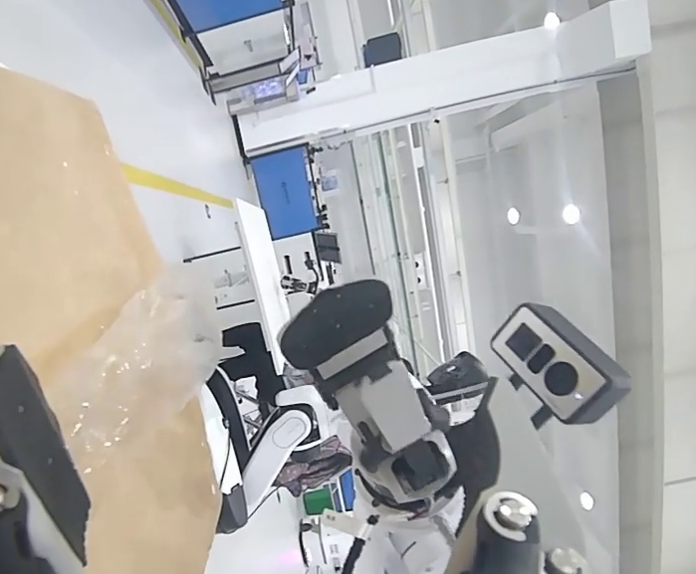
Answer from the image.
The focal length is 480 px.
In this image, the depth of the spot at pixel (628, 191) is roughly 525.7 centimeters.
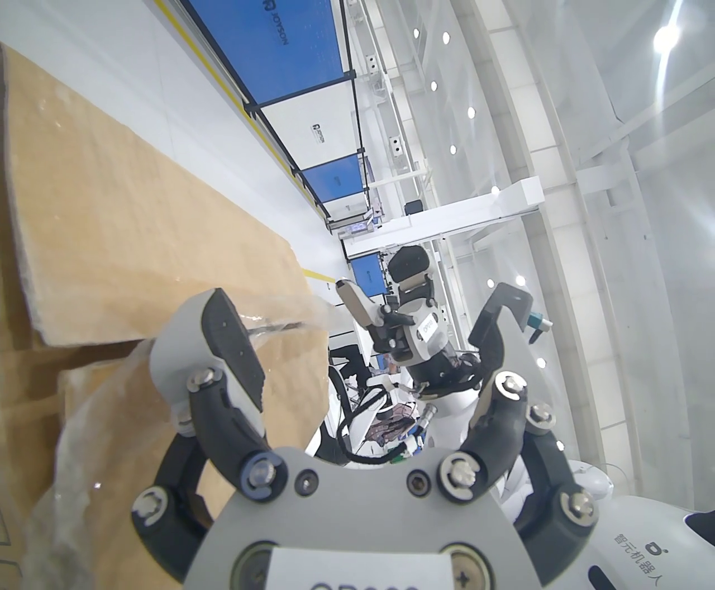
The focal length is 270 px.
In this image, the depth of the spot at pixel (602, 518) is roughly 36.6 centimeters.
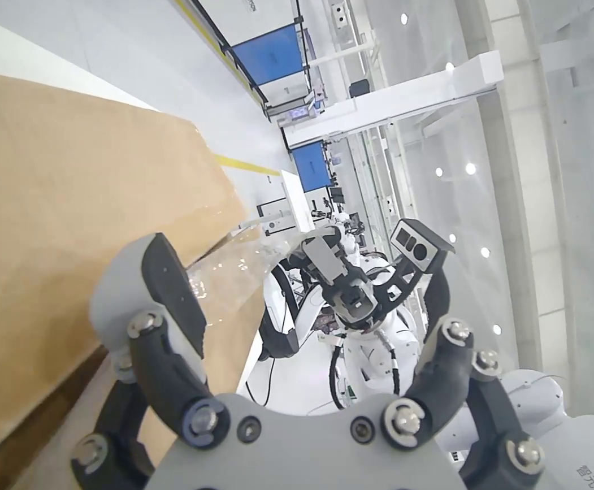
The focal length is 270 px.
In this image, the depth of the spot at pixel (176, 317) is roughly 8.6 centimeters.
